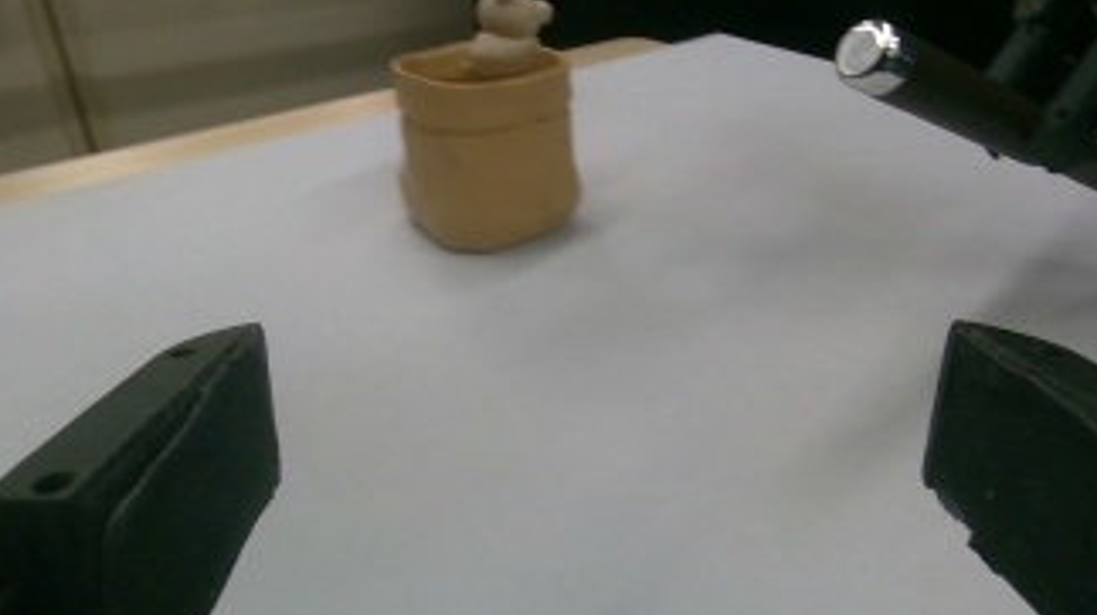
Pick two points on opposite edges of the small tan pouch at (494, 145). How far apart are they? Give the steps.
Real span: about 7.3 cm
Endpoints: (406, 154), (571, 139)
Apparent span = sqrt((571 - 406)^2 + (154 - 139)^2) = 166 px
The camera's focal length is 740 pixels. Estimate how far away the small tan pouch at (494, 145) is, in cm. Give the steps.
Distance = focal length * real span / apparent span = 740 * 7.3 / 166 = 32.5 cm
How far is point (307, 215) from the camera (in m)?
0.362
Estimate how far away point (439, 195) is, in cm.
31.9
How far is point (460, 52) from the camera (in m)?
0.343
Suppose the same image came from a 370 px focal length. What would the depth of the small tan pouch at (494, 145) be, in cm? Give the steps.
Distance = focal length * real span / apparent span = 370 * 7.3 / 166 = 16.3 cm
